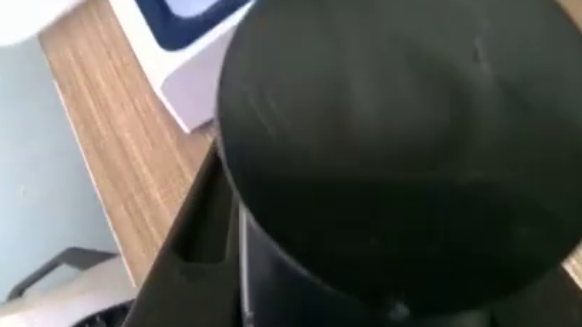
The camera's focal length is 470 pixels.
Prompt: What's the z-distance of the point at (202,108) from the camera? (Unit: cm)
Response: 21.7 centimeters, roughly.

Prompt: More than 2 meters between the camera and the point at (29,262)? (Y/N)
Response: N

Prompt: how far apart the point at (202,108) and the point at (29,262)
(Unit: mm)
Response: approx 1061 millimeters

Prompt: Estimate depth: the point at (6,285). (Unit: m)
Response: Looks like 1.074 meters.

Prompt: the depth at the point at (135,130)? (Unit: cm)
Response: I'd estimate 25.3 centimeters.

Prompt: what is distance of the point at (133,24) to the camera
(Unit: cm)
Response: Looks like 20.1 centimeters.

